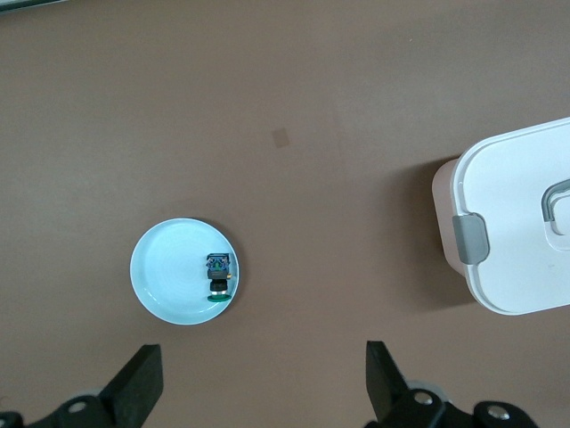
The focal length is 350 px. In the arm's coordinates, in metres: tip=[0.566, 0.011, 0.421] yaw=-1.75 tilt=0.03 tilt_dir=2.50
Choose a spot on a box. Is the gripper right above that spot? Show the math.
Box: at (511, 237)
Spot straight below the gripper: (285, 226)
Offset right in the picture ≈ 0.288 m
Offset up in the picture ≈ 0.002 m
Picture right, in the arm's axes = (cos(yaw), sin(yaw)) = (cos(-1.75), sin(-1.75)) = (-0.178, -0.984)
Picture up, in the arm's axes = (-sin(yaw), cos(yaw)) = (0.984, -0.178)
Move = offset right * picture right + offset up * picture up = 0.288 * (-0.178, -0.984) + 0.002 * (0.984, -0.178) = (-0.049, -0.284) m
Target = tip + move = (0.566, 0.011) + (-0.049, -0.284) = (0.517, -0.273) m
Distance to move = sqrt((-0.049)^2 + (-0.284)^2) = 0.288 m
Lined up (within 0.02 m)? 0.288 >= 0.02, so no
